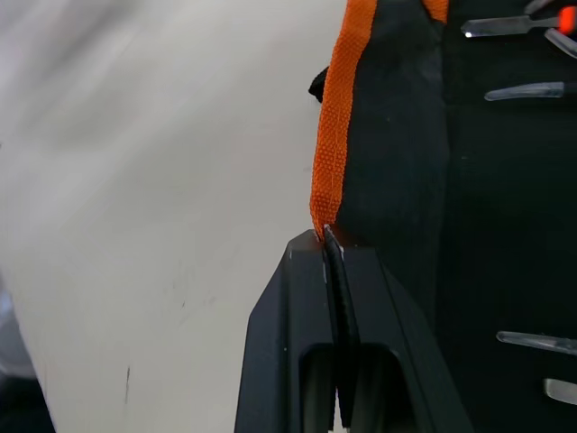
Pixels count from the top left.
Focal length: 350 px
Query: How far off is point (204, 143) from whoever took this picture? In m, please. Round it.
Result: Roughly 0.20 m.
Query: Let me know the depth of point (34, 252). In m, please. Round it.
Result: Roughly 0.21 m.
Query: i need the depth for point (373, 170)
In m, please. Round it.
Result: Roughly 0.13 m.
